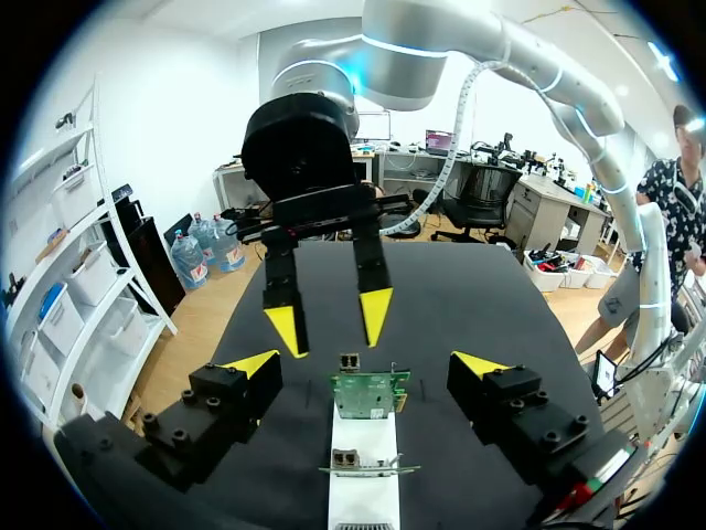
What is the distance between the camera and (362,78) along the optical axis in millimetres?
191

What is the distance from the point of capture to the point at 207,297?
4.893ft

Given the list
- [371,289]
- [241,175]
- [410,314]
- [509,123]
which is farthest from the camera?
[241,175]

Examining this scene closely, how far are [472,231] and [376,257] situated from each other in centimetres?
226.0

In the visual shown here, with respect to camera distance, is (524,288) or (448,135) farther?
(448,135)

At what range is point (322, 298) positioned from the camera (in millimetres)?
452

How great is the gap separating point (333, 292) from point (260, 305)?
15.3 cm

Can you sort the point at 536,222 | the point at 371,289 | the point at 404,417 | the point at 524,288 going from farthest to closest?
the point at 536,222 > the point at 524,288 > the point at 404,417 > the point at 371,289

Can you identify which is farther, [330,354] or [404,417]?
[330,354]

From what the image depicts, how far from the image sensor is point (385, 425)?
247 millimetres

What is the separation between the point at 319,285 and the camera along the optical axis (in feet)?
1.587

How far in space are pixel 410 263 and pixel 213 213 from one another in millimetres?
2615

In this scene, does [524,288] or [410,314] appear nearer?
[410,314]

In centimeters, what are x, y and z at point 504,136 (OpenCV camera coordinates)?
(131.5, -124.8, 160.9)

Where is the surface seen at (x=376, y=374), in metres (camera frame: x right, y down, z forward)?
(0.010, 0.083, 0.170)

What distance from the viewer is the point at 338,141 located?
11.9cm

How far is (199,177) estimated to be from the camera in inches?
73.54

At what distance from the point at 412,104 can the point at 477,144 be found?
91.06 inches

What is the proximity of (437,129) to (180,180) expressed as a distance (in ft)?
9.658

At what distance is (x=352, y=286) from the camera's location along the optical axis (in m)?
0.481

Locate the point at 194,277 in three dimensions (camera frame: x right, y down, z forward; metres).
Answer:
(-1.381, 0.063, 1.531)

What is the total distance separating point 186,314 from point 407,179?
242.8cm

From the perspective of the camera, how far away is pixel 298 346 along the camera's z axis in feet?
0.508
